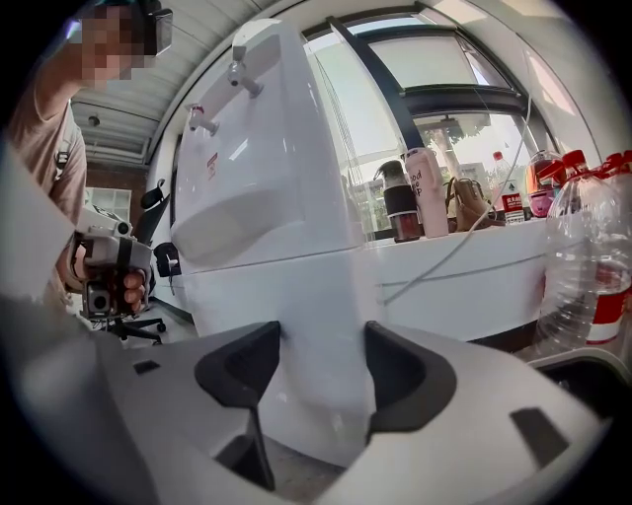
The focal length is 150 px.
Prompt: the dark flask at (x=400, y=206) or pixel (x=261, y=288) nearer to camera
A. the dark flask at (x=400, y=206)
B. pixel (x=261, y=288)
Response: B. pixel (x=261, y=288)

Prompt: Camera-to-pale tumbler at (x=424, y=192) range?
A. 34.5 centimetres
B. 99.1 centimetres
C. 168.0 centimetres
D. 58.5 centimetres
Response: A. 34.5 centimetres

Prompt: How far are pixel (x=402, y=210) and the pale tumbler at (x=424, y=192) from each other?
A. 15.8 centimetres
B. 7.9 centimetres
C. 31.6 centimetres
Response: B. 7.9 centimetres

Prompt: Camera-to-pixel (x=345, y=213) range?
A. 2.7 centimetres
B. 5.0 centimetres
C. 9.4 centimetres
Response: C. 9.4 centimetres

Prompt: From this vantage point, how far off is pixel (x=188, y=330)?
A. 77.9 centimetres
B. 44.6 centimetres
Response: A. 77.9 centimetres

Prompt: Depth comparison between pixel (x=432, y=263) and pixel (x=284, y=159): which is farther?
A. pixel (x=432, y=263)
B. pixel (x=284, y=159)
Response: A. pixel (x=432, y=263)

